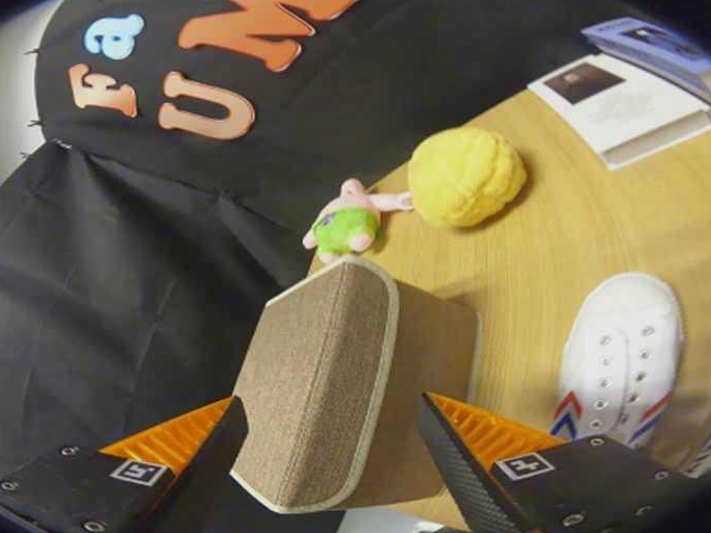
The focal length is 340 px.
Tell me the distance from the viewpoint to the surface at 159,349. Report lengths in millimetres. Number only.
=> 872
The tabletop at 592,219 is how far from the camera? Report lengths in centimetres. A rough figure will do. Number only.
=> 26
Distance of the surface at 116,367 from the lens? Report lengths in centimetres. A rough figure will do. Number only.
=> 77
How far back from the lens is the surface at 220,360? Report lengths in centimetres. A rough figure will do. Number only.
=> 97
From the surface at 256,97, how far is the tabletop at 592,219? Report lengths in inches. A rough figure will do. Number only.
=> 31
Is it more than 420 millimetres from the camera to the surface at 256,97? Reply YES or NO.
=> YES
